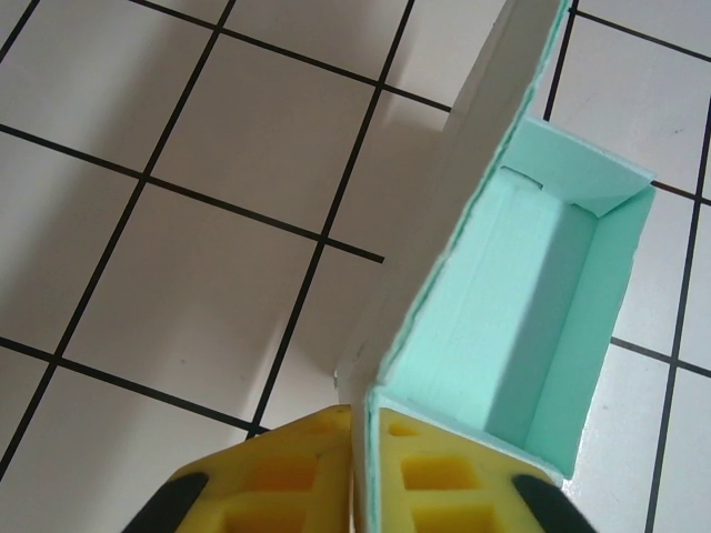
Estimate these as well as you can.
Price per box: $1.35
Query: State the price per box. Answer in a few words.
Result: $1.35 per box
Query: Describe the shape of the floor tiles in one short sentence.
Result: The floor tiles are square.
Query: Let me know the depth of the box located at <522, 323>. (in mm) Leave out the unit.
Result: 228
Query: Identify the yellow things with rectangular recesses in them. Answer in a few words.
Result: The gripper's fingers
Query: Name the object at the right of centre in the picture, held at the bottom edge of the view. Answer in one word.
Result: Box
